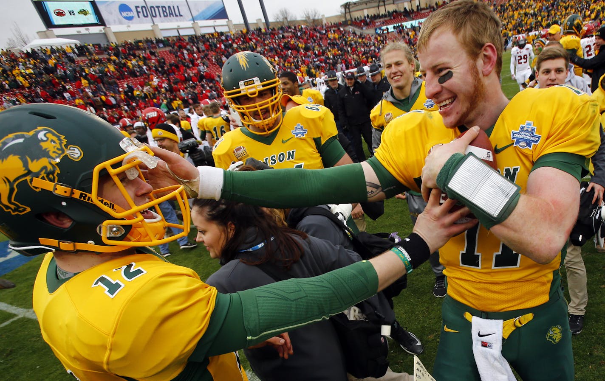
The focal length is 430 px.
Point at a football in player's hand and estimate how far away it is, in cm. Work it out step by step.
Pixel: (483, 154)
Edges: (456, 222), (486, 135)
Apparent size = √((486 − 456)² + (222 − 135)²) = 92 px
Actual size ≈ 19.1 cm
Depth = focal length × actual size / apparent size = 430 × 19.1 / 92 = 89.3 cm
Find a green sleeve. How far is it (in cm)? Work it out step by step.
Pixel: (283, 308)
Edges: (188, 359), (377, 275)
Apparent size = √((377 − 188)² + (359 − 275)²) = 207 px
Actual size ≈ 39.4 cm
Depth = focal length × actual size / apparent size = 430 × 39.4 / 207 = 81.8 cm
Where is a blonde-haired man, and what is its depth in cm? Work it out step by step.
Pixel: (399, 106)
Edges: (391, 43), (436, 296)
Apparent size = √((436 − 391)² + (296 − 43)²) = 257 px
Actual size ≈ 137.7 cm
Depth = focal length × actual size / apparent size = 430 × 137.7 / 257 = 230.4 cm
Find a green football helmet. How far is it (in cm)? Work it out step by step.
Pixel: (248, 89)
Edges: (236, 52), (270, 131)
Apparent size = √((270 − 236)² + (131 − 52)²) = 86 px
Actual size ≈ 35.3 cm
Depth = focal length × actual size / apparent size = 430 × 35.3 / 86 = 176.5 cm
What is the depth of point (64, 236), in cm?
83.4
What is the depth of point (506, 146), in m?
0.930
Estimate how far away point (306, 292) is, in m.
0.829
